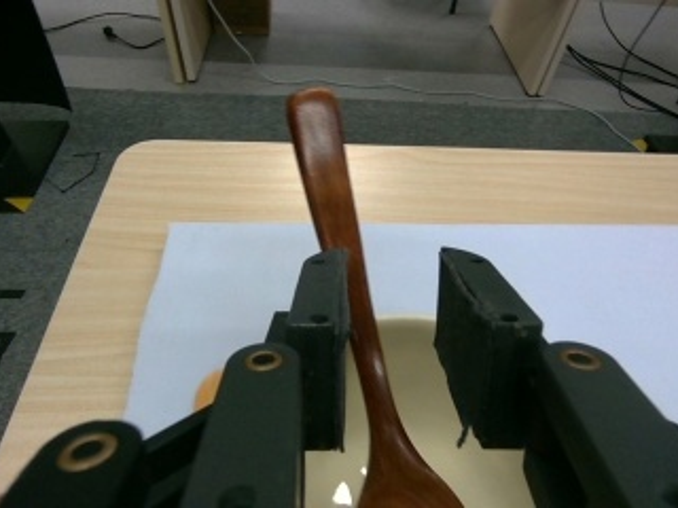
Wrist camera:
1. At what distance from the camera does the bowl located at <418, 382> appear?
~15.5 cm.
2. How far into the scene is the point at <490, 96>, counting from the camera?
~159.9 cm.
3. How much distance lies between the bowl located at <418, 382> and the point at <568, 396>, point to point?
~9.8 cm.
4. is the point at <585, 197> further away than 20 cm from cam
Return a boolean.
True
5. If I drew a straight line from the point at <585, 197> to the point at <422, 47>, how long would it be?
~167.0 cm.
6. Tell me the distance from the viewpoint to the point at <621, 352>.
~22.0 cm.
